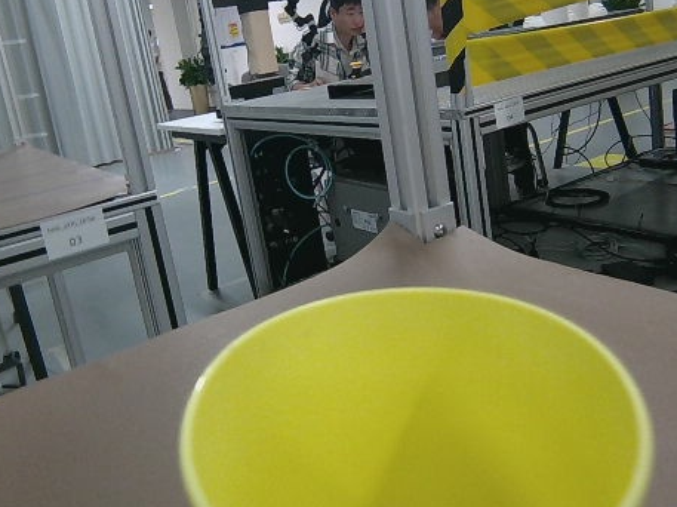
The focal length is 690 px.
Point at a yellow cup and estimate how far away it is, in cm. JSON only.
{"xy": [430, 411], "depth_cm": 13.6}
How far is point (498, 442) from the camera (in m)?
0.128
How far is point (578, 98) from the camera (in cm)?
146.1
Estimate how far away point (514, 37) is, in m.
1.389
